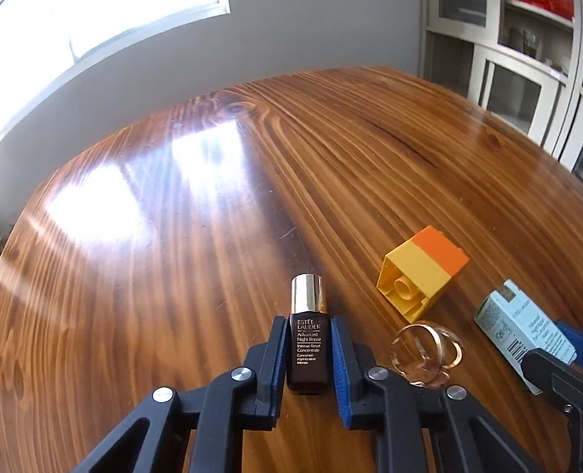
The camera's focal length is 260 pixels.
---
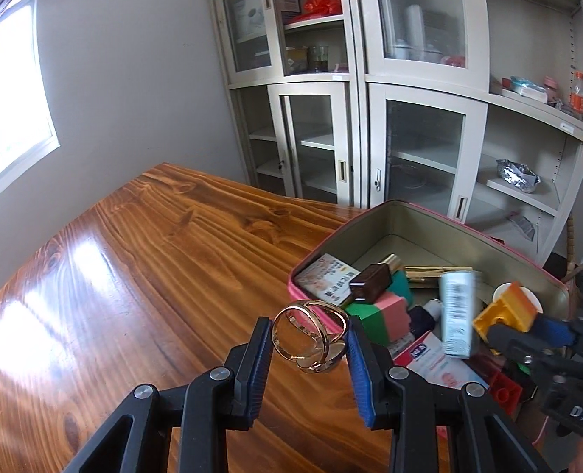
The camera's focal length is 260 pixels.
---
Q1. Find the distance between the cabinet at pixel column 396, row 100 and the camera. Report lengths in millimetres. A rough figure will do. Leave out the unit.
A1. 787

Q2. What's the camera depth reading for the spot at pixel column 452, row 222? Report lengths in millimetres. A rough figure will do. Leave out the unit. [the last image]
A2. 249

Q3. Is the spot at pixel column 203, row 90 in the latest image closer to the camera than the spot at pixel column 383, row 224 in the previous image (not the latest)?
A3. no

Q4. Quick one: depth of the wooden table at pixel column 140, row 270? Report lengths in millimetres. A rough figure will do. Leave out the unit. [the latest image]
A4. 344

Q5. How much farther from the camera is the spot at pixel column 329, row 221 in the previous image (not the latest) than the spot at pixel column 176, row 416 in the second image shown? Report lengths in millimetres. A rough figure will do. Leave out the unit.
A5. 125

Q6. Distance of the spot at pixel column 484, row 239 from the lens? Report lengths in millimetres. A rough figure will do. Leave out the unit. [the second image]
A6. 223

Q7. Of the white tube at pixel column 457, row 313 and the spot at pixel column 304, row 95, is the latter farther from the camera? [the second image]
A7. yes

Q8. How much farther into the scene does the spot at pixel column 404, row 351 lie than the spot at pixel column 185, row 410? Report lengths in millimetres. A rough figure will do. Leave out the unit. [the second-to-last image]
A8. 54

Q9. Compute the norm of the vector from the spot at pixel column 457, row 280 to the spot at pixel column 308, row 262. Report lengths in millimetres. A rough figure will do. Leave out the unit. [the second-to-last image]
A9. 98

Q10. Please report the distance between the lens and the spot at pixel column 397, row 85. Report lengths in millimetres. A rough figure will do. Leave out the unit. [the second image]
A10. 739

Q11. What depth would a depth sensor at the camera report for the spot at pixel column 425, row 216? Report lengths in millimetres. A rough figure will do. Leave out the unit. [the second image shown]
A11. 275

